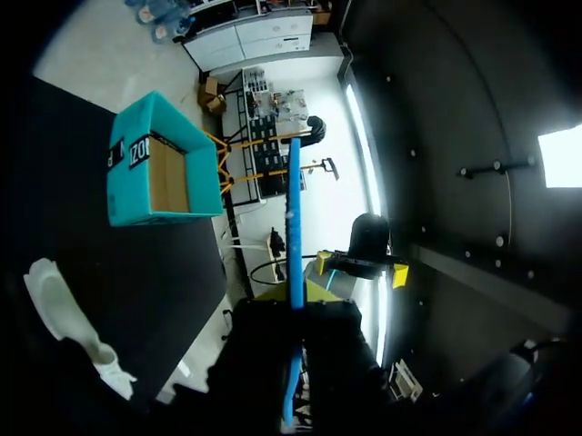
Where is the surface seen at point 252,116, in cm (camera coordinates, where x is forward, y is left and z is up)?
(272.8, 68.3, 154.9)

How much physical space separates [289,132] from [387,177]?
183.1 centimetres

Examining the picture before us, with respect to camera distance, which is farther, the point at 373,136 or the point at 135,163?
the point at 373,136

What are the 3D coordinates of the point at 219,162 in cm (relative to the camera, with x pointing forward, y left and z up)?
(249.4, 106.7, 73.0)

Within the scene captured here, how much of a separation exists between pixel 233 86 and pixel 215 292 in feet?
11.54

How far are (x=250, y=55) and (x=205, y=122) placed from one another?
4.437 feet

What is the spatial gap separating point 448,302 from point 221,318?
351.6cm

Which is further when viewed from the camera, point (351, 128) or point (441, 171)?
point (351, 128)

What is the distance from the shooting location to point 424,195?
2792 millimetres

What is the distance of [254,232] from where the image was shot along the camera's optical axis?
3.21 metres

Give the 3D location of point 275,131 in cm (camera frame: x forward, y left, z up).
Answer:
(264.3, 29.7, 122.1)

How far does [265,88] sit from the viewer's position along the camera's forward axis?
2826 millimetres

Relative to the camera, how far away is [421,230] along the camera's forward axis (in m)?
3.00

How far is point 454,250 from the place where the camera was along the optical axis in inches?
82.66

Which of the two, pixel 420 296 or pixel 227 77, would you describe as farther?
pixel 420 296

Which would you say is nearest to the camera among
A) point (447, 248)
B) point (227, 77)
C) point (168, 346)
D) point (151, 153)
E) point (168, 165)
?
point (168, 346)

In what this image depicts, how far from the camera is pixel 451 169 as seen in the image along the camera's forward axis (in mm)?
2045

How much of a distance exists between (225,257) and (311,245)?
141.8cm

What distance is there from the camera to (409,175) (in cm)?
298.2

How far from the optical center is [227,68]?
2368 mm

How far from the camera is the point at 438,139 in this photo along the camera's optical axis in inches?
84.01

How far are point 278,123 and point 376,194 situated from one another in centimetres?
197.5

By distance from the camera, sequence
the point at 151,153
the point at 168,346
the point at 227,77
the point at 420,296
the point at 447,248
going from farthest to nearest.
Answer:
1. the point at 420,296
2. the point at 227,77
3. the point at 447,248
4. the point at 151,153
5. the point at 168,346
